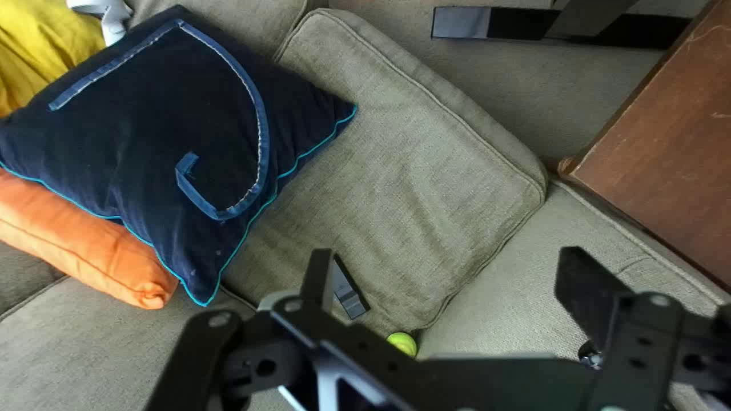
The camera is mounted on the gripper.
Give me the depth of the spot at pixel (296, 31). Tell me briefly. Estimated at 781 mm.
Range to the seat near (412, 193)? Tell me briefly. Roughly 776 mm from the viewpoint.
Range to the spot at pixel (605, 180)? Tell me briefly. Estimated at 584 mm.
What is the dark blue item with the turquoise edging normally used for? It is normally used for resting or leaning on comfortably.
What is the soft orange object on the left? An orange cushion
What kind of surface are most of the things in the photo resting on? They are resting on grey-beige fabric upholstery, like that of a sofa.
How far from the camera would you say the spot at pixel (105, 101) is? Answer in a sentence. Its depth is about 589 mm.
